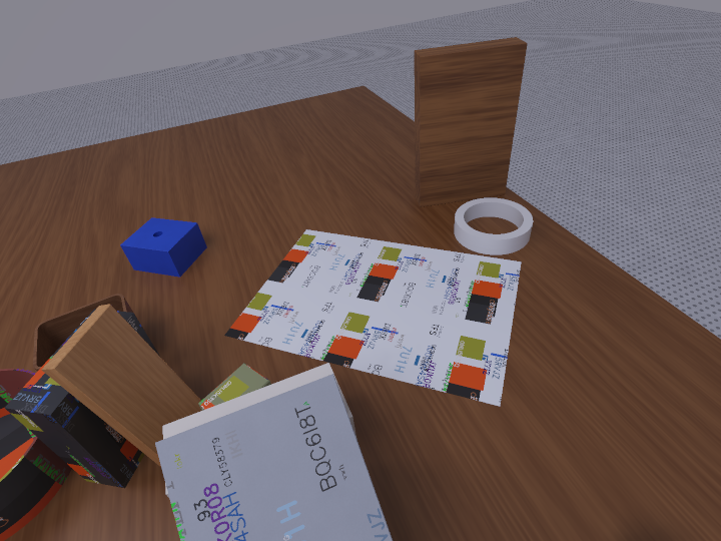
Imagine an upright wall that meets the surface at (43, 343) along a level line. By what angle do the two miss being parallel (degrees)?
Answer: 0°
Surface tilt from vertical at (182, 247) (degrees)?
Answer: 0°
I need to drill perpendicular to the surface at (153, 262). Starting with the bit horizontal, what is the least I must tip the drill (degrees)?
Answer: 0°
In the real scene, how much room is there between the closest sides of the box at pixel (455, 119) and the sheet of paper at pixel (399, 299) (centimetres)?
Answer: 9 cm
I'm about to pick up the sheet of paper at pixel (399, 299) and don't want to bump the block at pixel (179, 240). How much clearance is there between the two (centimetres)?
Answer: 12 cm
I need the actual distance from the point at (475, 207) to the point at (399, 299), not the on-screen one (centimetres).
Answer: 19 cm
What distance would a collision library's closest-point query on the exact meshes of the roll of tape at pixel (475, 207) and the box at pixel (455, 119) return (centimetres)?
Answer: 4 cm
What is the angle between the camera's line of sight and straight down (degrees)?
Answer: 50°
